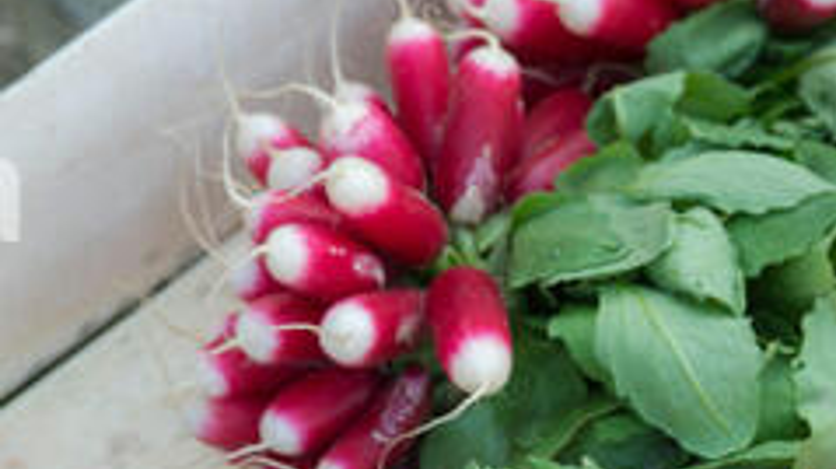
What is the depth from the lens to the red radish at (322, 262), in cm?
92.6
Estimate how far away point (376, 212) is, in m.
0.933
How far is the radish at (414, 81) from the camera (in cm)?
97.0
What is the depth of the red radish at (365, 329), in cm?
92.7
